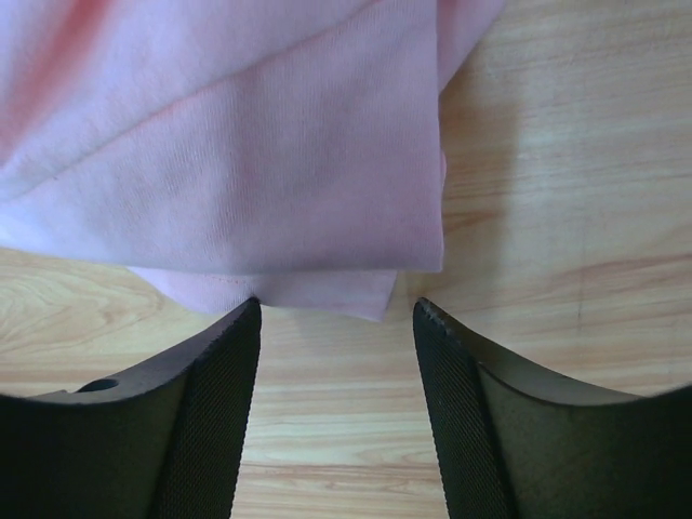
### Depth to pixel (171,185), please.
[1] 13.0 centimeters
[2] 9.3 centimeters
[2]

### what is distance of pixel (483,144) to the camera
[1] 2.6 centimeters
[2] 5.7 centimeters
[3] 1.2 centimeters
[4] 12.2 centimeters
[4]

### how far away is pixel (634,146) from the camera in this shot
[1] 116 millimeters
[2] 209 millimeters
[1]

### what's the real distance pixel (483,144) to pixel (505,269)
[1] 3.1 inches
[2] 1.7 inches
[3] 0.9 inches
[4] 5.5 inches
[2]

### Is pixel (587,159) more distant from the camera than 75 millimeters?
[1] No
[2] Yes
[2]

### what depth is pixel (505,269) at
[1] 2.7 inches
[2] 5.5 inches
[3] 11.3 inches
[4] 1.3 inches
[2]

